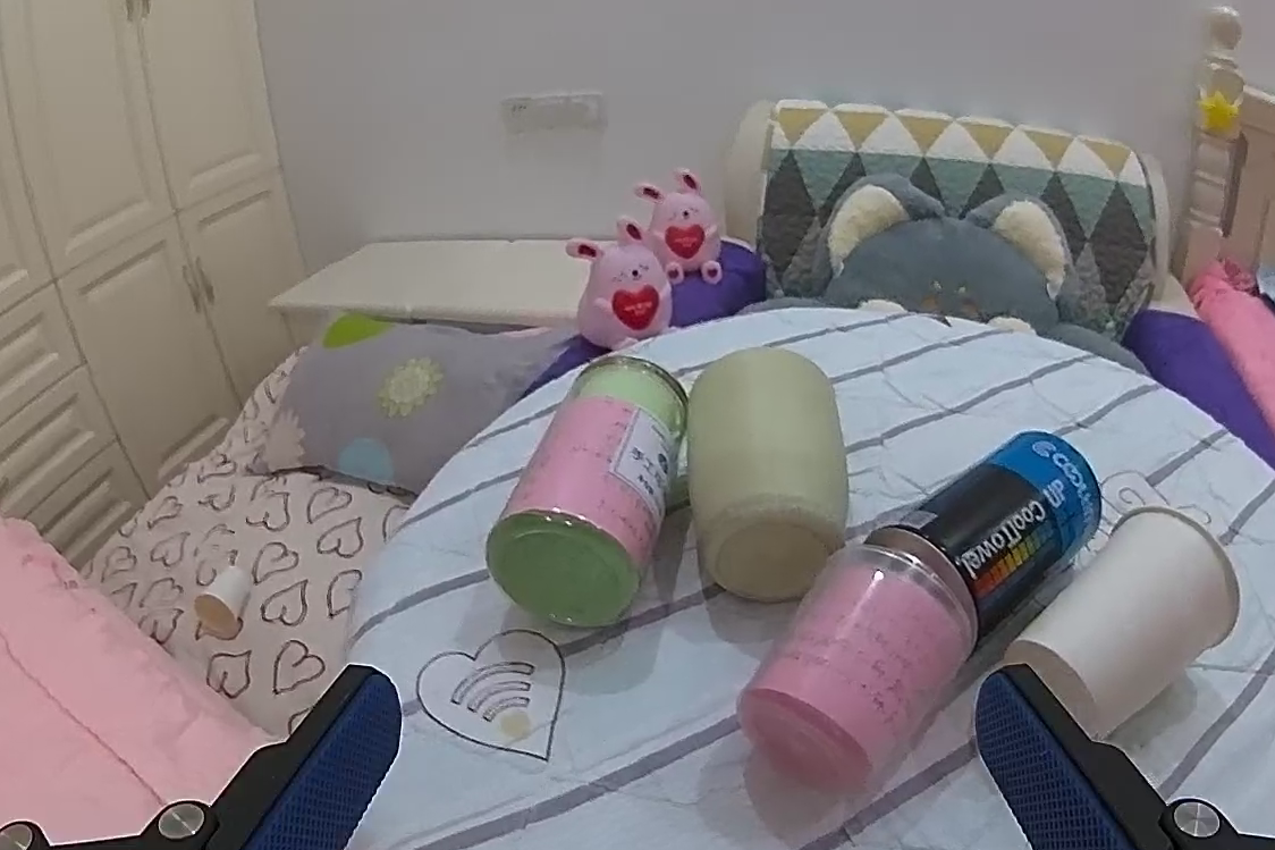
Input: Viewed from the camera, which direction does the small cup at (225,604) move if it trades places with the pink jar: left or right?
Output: right
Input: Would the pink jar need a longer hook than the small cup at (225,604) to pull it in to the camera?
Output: no
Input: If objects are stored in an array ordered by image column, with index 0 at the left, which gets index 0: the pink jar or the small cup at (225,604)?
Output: the small cup
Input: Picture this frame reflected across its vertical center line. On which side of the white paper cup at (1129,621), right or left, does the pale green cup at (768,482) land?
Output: right
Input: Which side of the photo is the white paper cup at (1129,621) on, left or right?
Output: right
